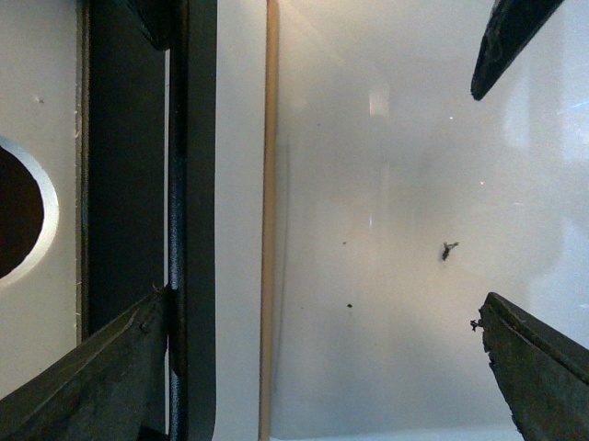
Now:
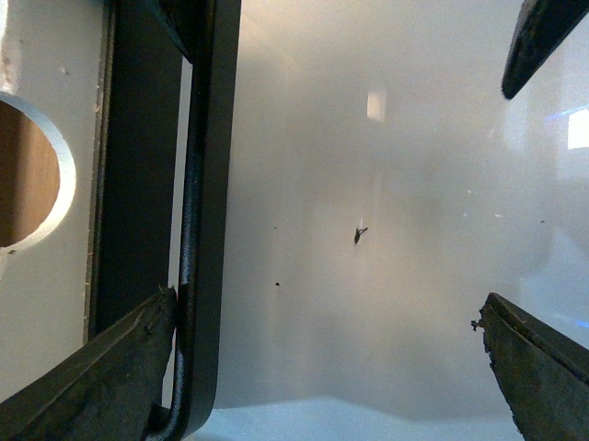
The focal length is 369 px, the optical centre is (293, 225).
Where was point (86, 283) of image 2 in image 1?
moved
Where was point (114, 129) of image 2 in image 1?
moved
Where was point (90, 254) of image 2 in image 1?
moved
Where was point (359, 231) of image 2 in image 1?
[447, 246]
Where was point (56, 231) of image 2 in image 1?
moved
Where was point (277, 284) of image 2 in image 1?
[347, 305]
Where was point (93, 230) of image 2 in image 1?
moved
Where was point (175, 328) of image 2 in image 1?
on the gripper
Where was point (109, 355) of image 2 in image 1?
on the gripper
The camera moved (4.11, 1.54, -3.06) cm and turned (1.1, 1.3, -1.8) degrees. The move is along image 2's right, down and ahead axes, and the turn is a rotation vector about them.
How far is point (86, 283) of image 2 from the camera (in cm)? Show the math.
In image 1: it moved, so can't triangulate
Estimated depth ≈ 10.7 cm
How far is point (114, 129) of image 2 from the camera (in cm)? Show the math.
In image 1: it moved, so can't triangulate
Estimated depth ≈ 10.5 cm
